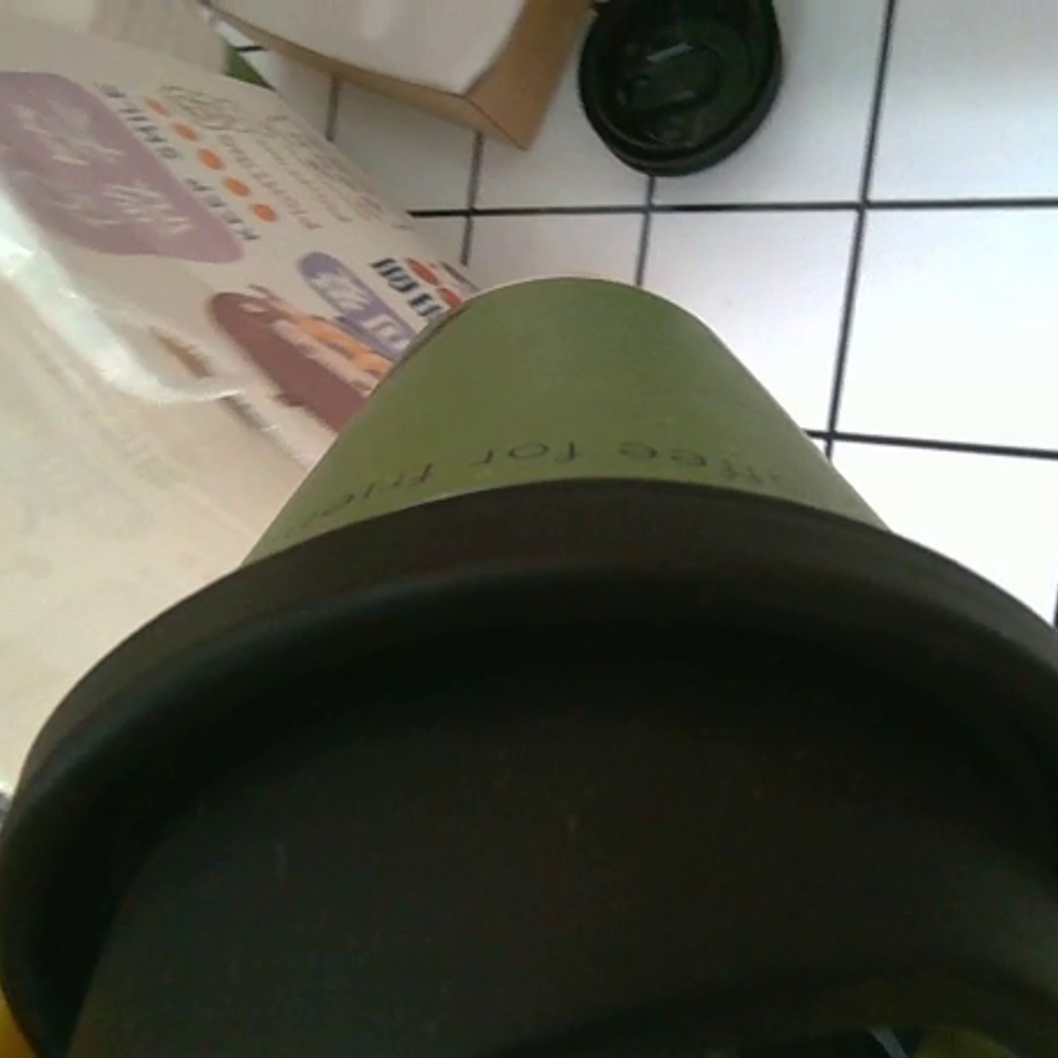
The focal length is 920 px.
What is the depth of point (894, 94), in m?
0.390
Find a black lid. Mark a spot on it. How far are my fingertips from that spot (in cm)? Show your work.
Where the fingertips would meet: at (587, 906), depth: about 9.3 cm
Black lid: at (677, 75), depth: about 41.5 cm
Forward = object depth - fingertip depth = 41.5 - 9.3 = 32.2 cm
Right of the fingertips: about 4.8 cm
Down from the fingertips: about -25.8 cm
Distance = sqrt(forward^2 + right^2 + down^2) = sqrt(32.2^2 + 4.8^2 + (-25.8)^2) = 41.5 cm
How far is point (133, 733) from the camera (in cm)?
6.2
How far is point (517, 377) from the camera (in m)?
0.098
